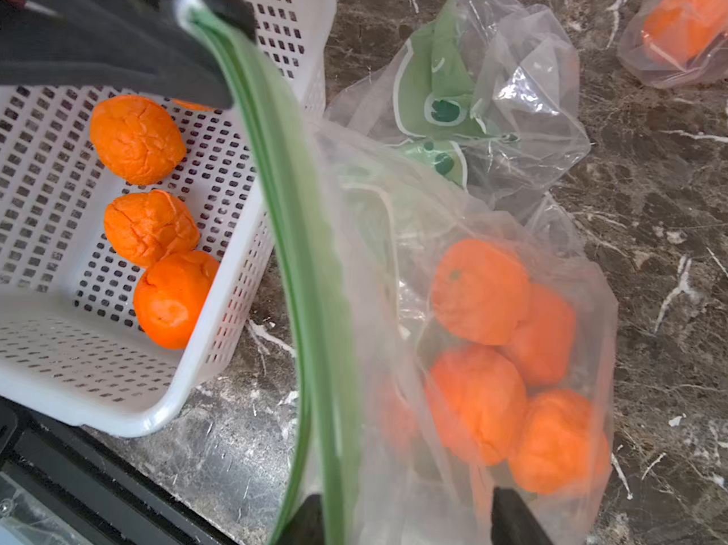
Distance from the fingertips to the green zip strip: 2.4 in.
The fingertips would draw level with the white perforated plastic basket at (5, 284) after a forward move of 9.4 in.
The sideways correction needed to align the end effector with the white perforated plastic basket is 14.2 in to the left.
